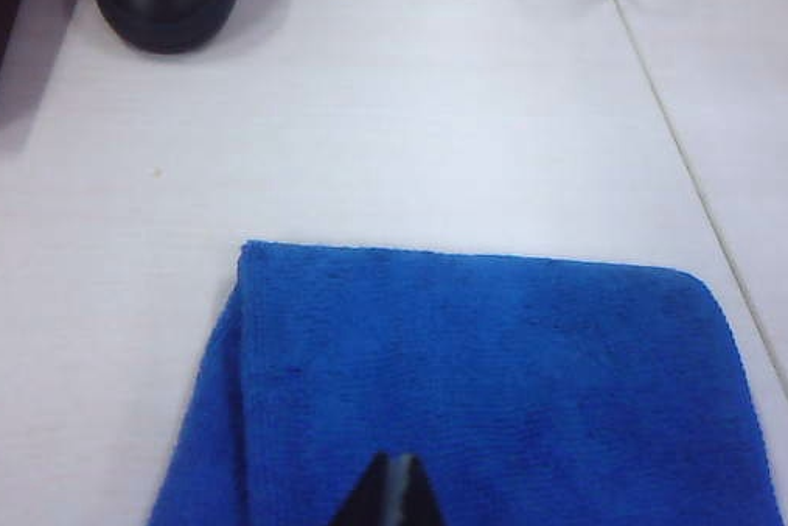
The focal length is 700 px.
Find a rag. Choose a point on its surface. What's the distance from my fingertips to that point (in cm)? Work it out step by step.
Where the fingertips would meet: pixel (396, 464), depth ≈ 9.5 cm
Rag: pixel (468, 413), depth ≈ 20.4 cm
Forward = object depth - fingertip depth = 20.4 - 9.5 = 10.9 cm
Right of the fingertips ≈ 1.0 cm
Down from the fingertips ≈ 2.9 cm
Total distance = √(forward² + right² + down²) = √(10.9² + 1.0² + 2.9²) = 11.3 cm
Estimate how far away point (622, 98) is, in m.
0.34
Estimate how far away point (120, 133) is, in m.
0.26
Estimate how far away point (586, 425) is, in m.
0.21
